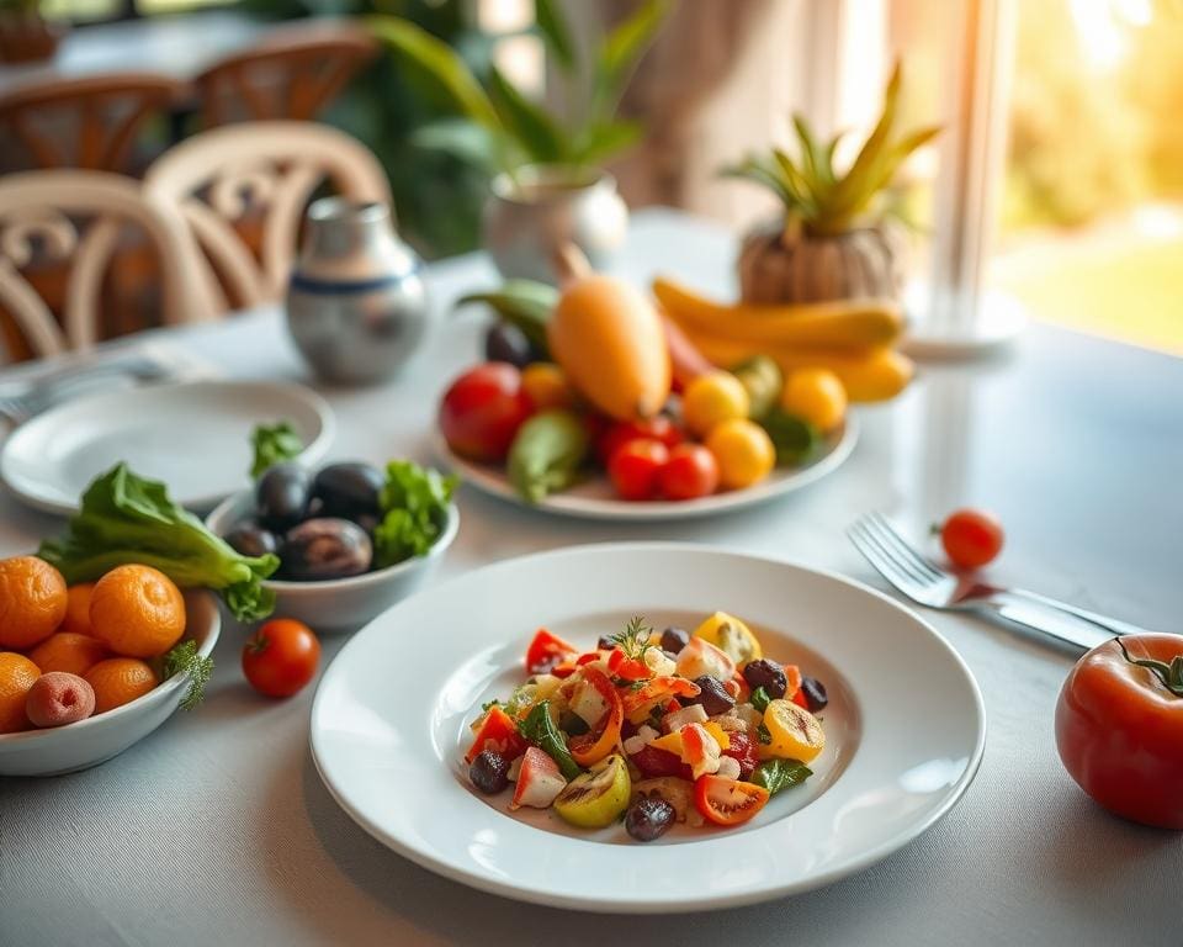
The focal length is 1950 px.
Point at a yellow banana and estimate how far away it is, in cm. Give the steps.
Position in the image: (786, 319)
Edges: (666, 310), (902, 329)
Size in the image = √((902 − 666)² + (329 − 310)²) = 237 px
True size ≈ 15.2 cm
Distance = focal length × true size ÷ size in the image = 1950 × 15.2 ÷ 237 = 125.1 cm
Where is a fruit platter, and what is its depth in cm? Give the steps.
Position in the image: (661, 397)
Edges: (439, 412), (908, 379)
Size in the image = √((908 − 439)² + (412 − 379)²) = 470 px
True size ≈ 28.4 cm
Distance = focal length × true size ÷ size in the image = 1950 × 28.4 ÷ 470 = 117.8 cm
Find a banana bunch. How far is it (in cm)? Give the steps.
Position in the image: (799, 337)
Edges: (663, 307), (912, 364)
Size in the image = √((912 − 663)² + (364 − 307)²) = 255 px
True size ≈ 16.3 cm
Distance = focal length × true size ÷ size in the image = 1950 × 16.3 ÷ 255 = 124.6 cm
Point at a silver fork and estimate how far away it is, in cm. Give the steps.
Position in the image: (975, 590)
Edges: (847, 533), (1138, 631)
Size in the image = √((1138 − 847)² + (631 − 533)²) = 307 px
True size ≈ 16.2 cm
Distance = focal length × true size ÷ size in the image = 1950 × 16.2 ÷ 307 = 102.9 cm
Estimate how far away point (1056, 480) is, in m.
1.161
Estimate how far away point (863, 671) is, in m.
0.946
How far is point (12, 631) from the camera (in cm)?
90.9
